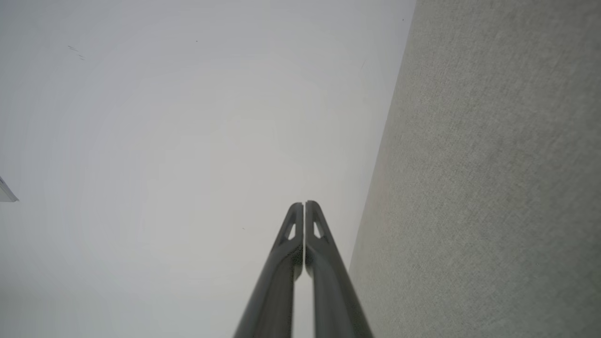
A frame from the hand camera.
Now determine: pixel (413,296) or pixel (483,260), which is farther from the camera?
pixel (413,296)
Checking: how far is pixel (508,74) from pixel (518,295), in mm?
150 millimetres
Please tell me the depth of pixel (528,126) as seen from the camera. Report lengths in mm.
141 millimetres
